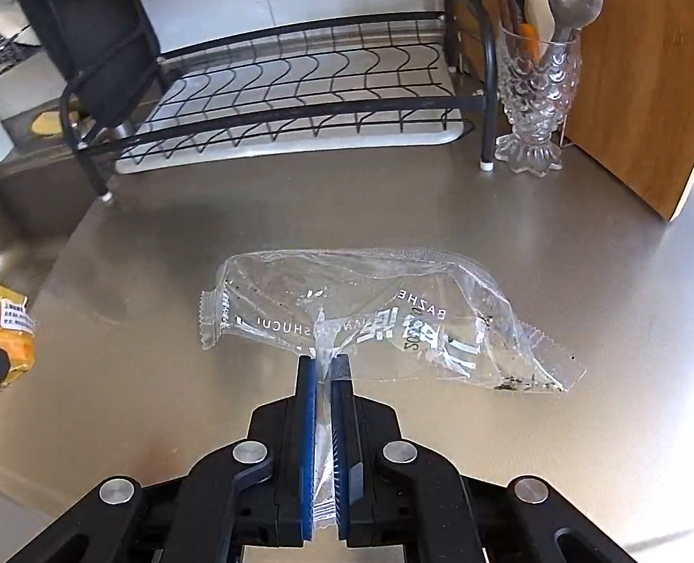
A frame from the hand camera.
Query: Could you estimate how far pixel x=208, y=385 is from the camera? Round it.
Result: around 26 centimetres
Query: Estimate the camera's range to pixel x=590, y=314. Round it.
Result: around 26 centimetres
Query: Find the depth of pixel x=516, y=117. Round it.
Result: around 32 centimetres
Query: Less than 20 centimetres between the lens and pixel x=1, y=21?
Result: no
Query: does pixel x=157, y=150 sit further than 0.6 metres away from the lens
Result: no
